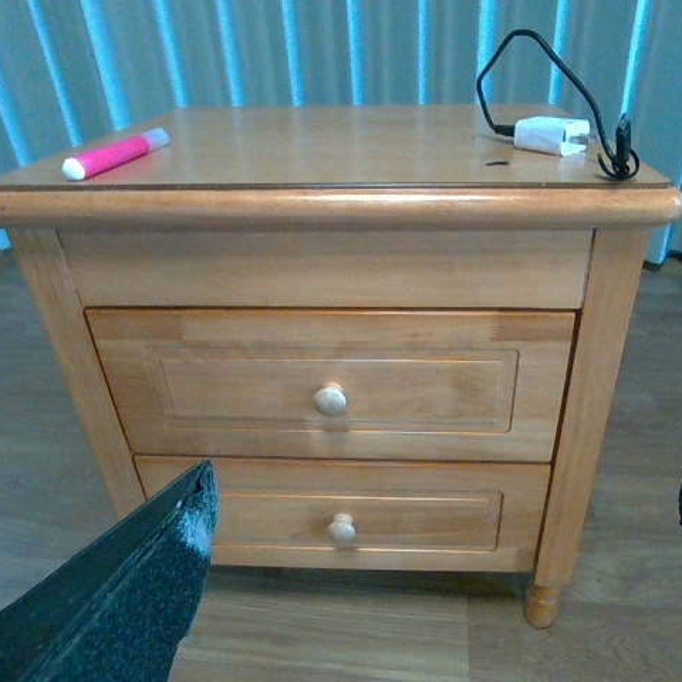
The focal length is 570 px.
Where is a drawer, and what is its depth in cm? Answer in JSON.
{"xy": [206, 382], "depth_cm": 45.7}
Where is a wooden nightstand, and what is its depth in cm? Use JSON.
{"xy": [344, 306], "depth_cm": 41.6}
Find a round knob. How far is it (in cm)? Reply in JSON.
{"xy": [328, 398], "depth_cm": 44.0}
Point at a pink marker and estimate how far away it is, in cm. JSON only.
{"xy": [121, 152], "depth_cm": 42.7}
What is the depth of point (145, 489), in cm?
52.2
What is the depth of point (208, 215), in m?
0.372
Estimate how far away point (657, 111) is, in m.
1.283
